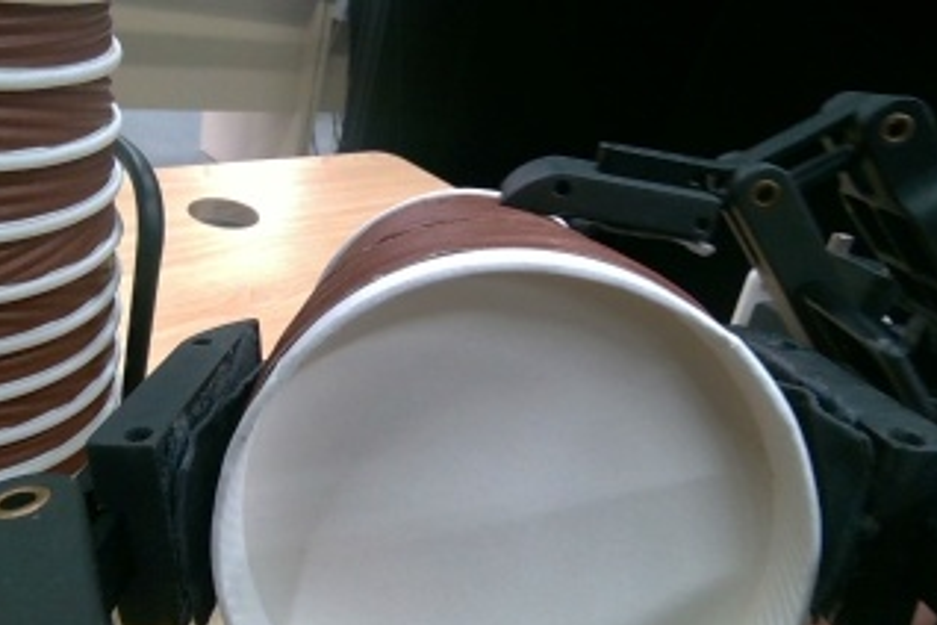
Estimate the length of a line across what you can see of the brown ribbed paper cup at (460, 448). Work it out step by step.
Real size ≈ 6.6 cm
Opposite edges: (228, 448), (802, 448)
Size in pixels = 802 - 228 = 574 px
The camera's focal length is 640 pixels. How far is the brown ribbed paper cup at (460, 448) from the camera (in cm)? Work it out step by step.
Depth = focal length × real size / size in pixels = 640 × 6.6 / 574 = 7.4 cm
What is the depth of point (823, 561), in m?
0.078
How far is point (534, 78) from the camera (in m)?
1.232
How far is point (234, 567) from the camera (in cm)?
8.1
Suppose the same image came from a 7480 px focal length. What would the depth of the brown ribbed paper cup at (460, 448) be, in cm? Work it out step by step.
Depth = focal length × real size / size in pixels = 7480 × 6.6 / 574 = 86.0 cm
